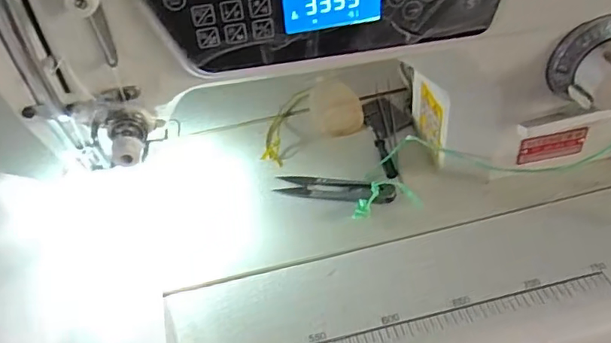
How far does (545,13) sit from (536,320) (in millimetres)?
196

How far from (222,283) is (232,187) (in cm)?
8.9

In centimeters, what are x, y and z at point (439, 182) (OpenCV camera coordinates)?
(11.0, 0.9, 45.1)

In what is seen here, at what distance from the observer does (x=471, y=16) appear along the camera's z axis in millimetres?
329

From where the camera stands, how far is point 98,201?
1.342ft

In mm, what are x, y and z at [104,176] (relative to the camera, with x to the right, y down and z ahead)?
(-160, 4, 433)

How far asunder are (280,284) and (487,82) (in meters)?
0.201

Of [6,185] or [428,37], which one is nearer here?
[428,37]

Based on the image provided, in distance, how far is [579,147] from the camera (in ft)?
1.391

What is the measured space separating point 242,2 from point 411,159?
0.222 m

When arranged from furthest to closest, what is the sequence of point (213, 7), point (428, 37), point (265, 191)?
point (265, 191) → point (428, 37) → point (213, 7)

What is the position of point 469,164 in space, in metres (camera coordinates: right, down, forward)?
(0.133, -0.006, 0.444)

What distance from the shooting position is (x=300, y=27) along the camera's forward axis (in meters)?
0.321

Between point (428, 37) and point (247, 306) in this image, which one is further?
point (247, 306)

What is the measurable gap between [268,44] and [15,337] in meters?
0.223

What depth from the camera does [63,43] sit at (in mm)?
306

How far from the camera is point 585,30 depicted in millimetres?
351

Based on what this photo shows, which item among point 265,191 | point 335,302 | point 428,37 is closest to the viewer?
point 428,37

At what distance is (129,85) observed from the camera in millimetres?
328

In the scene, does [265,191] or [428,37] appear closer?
[428,37]

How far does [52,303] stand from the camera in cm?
33.6

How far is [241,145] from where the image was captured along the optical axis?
49.6 centimetres

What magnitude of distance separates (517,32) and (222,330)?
0.274 metres
